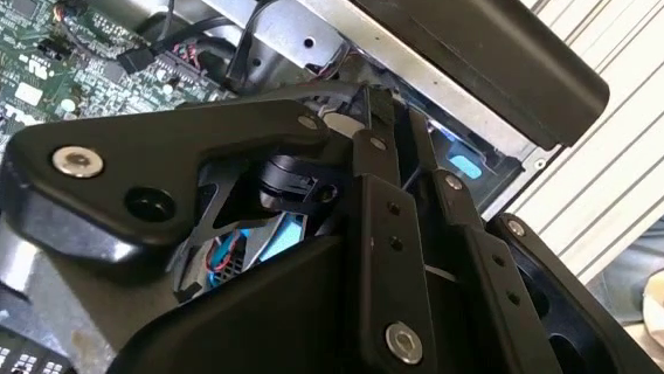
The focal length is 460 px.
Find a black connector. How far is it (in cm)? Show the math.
Position in the image: (135, 60)
Endpoints: (122, 66), (152, 51)
Span in pixels = √((152 - 122)² + (66 - 51)²) = 34 px
Physical span ≈ 1.9 cm
Distance from the camera = focal length · physical span / span in pixels = 460 · 1.9 / 34 = 25.7 cm
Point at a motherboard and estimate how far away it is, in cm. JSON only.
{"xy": [60, 73], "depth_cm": 29.5}
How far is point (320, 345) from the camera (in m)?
0.07
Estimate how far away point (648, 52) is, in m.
0.37
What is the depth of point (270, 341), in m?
0.06
